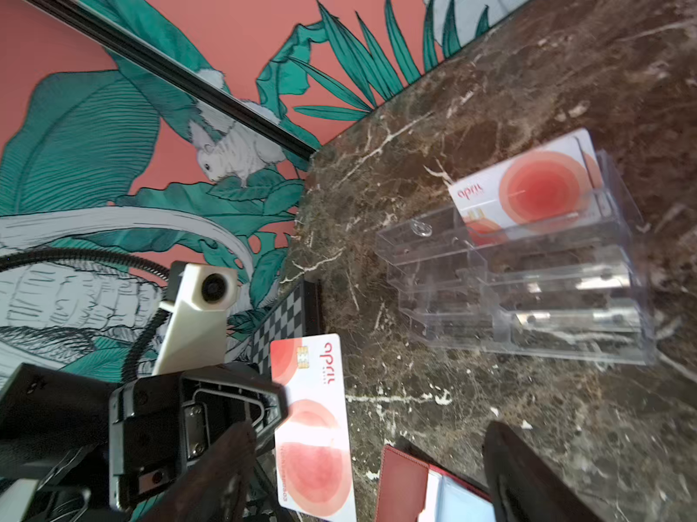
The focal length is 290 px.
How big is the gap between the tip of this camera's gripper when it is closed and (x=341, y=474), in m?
0.07

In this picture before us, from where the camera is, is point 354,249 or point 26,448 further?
point 354,249

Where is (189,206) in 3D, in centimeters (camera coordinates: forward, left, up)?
(71.8, 37.1, 11.8)

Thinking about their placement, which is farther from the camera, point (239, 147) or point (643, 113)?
point (239, 147)

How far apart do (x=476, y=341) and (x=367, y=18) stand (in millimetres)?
487

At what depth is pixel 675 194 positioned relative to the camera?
7.83 inches

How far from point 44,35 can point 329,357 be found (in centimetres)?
84.8

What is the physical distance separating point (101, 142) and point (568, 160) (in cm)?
80.7

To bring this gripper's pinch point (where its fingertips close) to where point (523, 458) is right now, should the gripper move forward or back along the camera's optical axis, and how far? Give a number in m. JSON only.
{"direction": "back", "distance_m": 0.023}

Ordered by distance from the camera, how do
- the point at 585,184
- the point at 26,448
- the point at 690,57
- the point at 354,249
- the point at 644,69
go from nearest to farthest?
the point at 585,184
the point at 26,448
the point at 690,57
the point at 644,69
the point at 354,249

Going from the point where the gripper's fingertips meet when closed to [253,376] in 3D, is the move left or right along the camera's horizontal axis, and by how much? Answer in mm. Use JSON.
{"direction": "left", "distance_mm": 67}

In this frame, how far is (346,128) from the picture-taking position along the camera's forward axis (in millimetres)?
744

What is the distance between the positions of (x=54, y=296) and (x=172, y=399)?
59.1 cm

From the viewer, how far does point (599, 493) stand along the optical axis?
0.615 ft

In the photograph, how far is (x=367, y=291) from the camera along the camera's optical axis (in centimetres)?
46.4

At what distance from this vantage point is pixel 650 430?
176mm

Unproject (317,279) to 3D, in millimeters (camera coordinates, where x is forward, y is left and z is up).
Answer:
(609, 61, -38)

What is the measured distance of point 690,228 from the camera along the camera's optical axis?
187mm

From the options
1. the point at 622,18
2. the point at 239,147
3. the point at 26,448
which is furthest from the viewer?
the point at 239,147

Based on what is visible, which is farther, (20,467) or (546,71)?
(546,71)

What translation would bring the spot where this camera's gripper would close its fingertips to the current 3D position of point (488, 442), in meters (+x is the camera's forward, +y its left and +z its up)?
(-0.007, -0.038, 0.001)

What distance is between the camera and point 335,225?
0.61m

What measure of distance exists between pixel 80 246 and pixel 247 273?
320mm

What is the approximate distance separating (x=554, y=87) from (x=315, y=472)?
389 millimetres

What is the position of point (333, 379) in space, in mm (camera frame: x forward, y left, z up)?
(152, 7, -58)

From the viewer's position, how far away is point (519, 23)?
36.1 centimetres

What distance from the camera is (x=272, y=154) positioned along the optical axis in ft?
2.73
